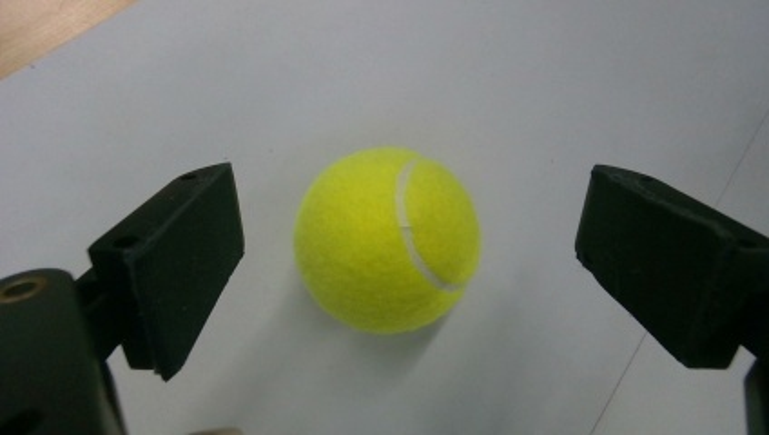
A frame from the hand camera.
What's the depth of the untouched tennis ball near <389, 240> in this frame? 11.2cm
Judging by the image, how wide do you think the untouched tennis ball near <389, 240> is? 5.8cm
